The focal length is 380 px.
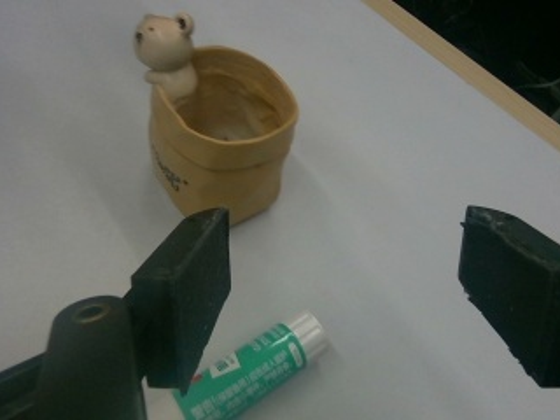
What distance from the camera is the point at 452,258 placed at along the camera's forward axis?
0.252 metres

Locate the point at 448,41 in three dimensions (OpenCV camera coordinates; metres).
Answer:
(0.803, -0.803, 1.737)

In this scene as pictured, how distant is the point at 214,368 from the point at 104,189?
0.439 ft

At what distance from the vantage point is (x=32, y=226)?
217mm

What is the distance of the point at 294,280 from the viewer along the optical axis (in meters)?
0.223

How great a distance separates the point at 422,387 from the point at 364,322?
4.5 centimetres

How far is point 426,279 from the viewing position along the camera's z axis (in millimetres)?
238

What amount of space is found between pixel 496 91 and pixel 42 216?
471mm

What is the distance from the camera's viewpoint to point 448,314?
0.226 meters

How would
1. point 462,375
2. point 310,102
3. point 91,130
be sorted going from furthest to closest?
point 310,102
point 91,130
point 462,375

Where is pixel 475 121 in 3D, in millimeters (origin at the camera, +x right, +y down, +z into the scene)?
(191, -87, 357)

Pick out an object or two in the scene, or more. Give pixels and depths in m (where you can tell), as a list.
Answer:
- glue stick (247, 368): 0.166 m
- cup (226, 132)

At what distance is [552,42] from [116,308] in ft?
5.935

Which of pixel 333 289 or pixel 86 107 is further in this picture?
pixel 86 107

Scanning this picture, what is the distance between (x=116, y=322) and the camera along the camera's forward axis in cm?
6.4

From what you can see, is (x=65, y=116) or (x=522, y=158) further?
(x=522, y=158)

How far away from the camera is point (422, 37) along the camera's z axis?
484mm

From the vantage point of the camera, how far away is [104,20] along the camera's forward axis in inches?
13.61
